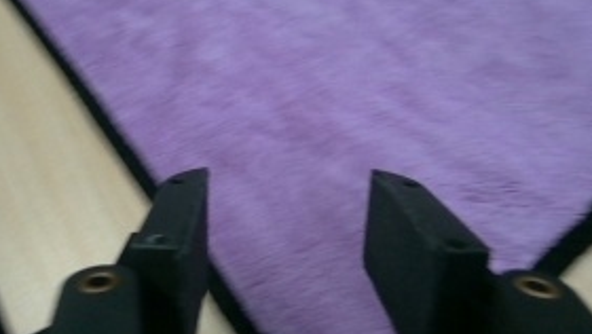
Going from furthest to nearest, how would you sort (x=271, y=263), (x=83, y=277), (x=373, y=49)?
1. (x=373, y=49)
2. (x=271, y=263)
3. (x=83, y=277)

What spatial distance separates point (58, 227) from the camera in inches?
6.52

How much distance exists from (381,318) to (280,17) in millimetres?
155

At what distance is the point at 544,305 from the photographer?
0.219ft

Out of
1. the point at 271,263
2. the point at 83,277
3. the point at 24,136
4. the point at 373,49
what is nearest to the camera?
the point at 83,277

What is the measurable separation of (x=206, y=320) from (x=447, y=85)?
5.52 inches

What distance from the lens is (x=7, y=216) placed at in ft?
0.552

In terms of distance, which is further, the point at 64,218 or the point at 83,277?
the point at 64,218

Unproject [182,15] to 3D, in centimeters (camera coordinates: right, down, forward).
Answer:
(-6.0, -8.0, 23.8)

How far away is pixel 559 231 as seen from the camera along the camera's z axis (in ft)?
0.547

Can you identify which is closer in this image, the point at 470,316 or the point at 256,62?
the point at 470,316

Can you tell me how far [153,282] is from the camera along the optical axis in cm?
6.9

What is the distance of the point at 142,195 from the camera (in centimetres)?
17.4

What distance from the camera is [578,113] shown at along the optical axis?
19.8 cm

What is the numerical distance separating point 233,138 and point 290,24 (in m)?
0.076

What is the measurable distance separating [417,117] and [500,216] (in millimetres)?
51

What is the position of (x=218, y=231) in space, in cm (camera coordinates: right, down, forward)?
(-2.8, 2.3, 16.5)

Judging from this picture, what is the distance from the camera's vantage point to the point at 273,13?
23.6 cm

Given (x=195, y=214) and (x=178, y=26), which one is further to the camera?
(x=178, y=26)

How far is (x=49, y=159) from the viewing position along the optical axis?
7.23 inches

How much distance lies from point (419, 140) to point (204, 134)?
0.287 ft

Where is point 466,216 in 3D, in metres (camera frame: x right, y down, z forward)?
(0.059, 0.018, 0.170)
